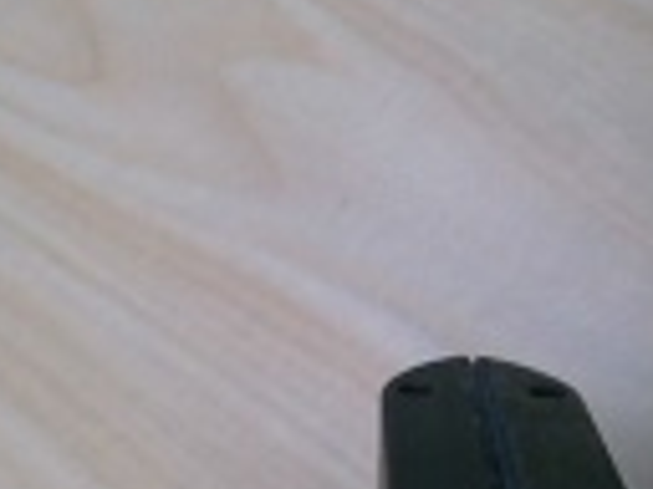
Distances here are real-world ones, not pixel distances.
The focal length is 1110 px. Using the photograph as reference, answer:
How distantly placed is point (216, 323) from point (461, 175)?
0.132 ft

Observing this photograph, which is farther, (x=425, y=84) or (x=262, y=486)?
(x=425, y=84)

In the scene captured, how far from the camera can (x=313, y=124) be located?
0.171m

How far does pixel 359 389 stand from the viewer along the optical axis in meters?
0.145

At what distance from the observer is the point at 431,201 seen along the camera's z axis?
0.158m

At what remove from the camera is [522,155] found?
0.158 m

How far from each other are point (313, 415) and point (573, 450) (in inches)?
2.51

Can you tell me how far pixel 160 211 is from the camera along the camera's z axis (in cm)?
16.9

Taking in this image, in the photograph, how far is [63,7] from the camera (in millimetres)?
198

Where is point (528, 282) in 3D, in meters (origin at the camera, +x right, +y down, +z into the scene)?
(0.027, 0.005, 0.147)

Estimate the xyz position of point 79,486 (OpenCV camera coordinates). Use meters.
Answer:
(-0.033, 0.033, 0.148)

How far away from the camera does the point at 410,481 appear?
0.268 feet

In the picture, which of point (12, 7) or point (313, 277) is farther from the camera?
point (12, 7)

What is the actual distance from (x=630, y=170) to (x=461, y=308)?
30 mm

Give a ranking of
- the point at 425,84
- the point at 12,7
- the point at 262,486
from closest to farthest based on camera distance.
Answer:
the point at 262,486 < the point at 425,84 < the point at 12,7

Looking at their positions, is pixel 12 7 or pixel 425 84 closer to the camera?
pixel 425 84

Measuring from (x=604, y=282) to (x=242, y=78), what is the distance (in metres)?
0.068

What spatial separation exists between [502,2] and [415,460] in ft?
0.345

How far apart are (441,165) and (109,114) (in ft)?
0.185

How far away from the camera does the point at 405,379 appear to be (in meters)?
0.102

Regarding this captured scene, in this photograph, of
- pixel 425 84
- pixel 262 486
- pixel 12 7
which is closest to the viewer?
pixel 262 486

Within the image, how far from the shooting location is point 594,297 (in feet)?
0.470

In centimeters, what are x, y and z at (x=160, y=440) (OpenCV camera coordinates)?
(-2.2, 2.7, 14.9)
